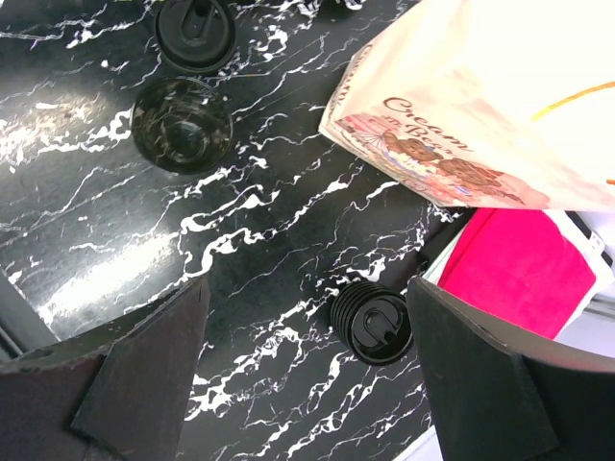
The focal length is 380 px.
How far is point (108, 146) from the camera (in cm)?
39.8
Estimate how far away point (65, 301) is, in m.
0.397
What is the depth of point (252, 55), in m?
0.438
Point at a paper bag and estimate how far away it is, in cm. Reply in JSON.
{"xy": [479, 101], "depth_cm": 24.2}
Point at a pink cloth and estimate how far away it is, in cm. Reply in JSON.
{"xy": [513, 268], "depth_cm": 51.3}
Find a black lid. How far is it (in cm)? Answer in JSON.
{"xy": [195, 29], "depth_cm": 41.4}
